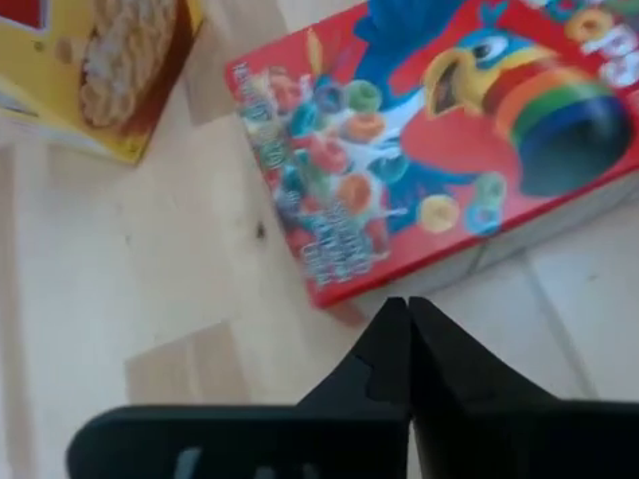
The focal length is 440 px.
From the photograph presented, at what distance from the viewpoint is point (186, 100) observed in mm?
174

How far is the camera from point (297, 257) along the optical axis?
0.099 meters

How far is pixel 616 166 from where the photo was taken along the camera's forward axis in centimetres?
9.0

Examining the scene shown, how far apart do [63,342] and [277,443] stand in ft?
0.493

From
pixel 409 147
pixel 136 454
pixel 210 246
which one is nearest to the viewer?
pixel 136 454

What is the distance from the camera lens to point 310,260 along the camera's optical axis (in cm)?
9.8

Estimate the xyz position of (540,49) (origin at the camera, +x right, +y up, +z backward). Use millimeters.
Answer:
(54, 46, -101)

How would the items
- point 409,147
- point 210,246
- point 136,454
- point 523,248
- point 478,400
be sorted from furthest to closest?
point 210,246
point 523,248
point 409,147
point 478,400
point 136,454

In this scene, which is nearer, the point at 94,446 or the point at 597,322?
the point at 94,446

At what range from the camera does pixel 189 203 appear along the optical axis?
0.161 meters

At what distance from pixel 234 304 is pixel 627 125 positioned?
121 millimetres

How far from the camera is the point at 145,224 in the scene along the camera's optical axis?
0.163m

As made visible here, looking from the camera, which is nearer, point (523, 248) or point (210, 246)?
point (523, 248)

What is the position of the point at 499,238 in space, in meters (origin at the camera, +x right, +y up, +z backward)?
(0.042, 0.000, -0.097)

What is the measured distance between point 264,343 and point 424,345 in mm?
74

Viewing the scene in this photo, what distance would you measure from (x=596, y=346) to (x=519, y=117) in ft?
0.234

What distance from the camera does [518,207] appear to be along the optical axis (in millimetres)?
92

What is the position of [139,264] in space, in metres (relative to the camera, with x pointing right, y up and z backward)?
(-0.063, -0.009, -0.159)

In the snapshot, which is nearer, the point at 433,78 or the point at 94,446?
the point at 94,446

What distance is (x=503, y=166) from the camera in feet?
0.310

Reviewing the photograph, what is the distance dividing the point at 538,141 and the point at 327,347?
3.29 inches

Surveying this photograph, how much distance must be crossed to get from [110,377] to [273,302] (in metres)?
0.060

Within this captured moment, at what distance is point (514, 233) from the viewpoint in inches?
3.87
